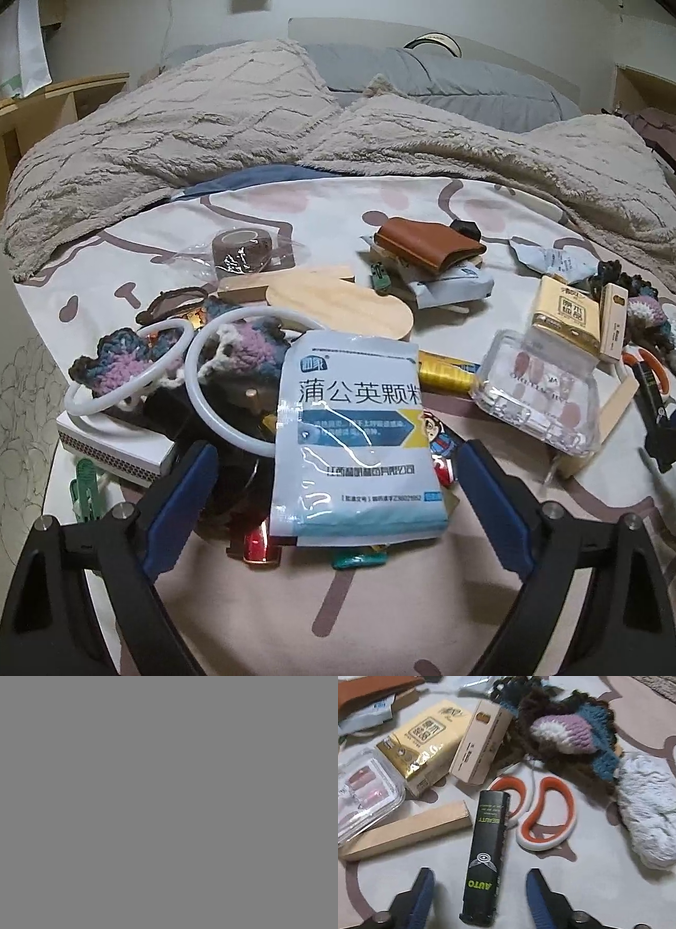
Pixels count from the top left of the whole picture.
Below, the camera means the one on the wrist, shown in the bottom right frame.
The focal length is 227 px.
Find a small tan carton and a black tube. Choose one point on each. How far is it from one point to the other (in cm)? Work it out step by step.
Small tan carton: at (479, 744), depth ≈ 13.7 cm
Black tube: at (486, 854), depth ≈ 12.5 cm
Difference across the image ≈ 6.6 cm
Depth difference = 13.7 - 12.5 = 1.2 cm
Total distance = sqrt(difference across the image^2 + depth difference^2) = sqrt(6.6^2 + 1.2^2) = 6.7 cm
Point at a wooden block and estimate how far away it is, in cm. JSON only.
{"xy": [410, 832], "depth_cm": 13.5}
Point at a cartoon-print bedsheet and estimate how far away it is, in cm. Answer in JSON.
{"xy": [613, 899], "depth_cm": 11.6}
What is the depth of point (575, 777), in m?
0.150
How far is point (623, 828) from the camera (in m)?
0.134
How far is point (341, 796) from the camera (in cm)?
14.6
